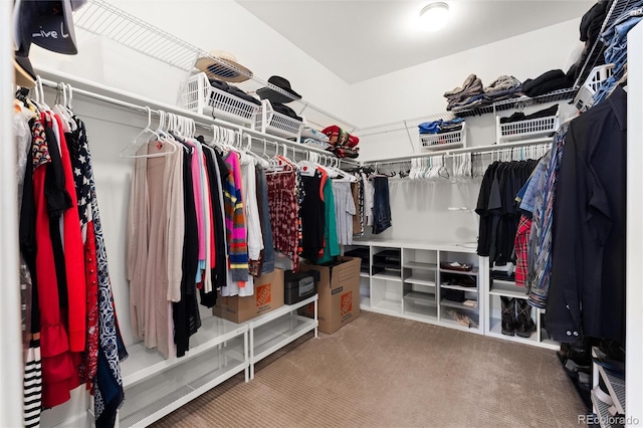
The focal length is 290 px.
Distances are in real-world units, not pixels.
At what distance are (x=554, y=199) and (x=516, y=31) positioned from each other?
100 inches

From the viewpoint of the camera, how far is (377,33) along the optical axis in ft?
9.11

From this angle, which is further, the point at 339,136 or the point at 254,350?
the point at 339,136

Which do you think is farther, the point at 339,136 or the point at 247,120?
the point at 339,136

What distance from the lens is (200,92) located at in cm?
180

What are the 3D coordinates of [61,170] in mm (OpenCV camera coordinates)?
(-901, -152, 1002)

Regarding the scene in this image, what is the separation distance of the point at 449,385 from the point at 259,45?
10.0 feet

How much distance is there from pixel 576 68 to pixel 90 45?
3.07 meters

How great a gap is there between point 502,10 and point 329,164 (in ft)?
6.62

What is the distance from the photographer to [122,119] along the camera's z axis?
169cm

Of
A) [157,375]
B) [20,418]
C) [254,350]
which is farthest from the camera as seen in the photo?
[254,350]

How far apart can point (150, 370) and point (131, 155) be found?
1.21 metres

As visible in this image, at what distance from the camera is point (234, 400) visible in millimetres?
1762

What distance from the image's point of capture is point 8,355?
324mm

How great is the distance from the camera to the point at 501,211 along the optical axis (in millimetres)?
2393

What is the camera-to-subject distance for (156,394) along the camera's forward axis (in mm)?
1671

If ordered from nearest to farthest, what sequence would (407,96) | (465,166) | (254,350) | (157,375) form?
(157,375), (254,350), (465,166), (407,96)

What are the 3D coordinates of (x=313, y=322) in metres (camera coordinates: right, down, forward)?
(-0.07, 0.96, 2.56)

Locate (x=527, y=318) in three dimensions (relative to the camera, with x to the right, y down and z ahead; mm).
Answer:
(1813, 922, 2535)

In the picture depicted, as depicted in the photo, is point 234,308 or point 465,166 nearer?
point 234,308

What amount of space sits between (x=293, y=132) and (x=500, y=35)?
2.31 meters

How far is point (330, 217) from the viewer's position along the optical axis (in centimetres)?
245

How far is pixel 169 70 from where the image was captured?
6.49 feet
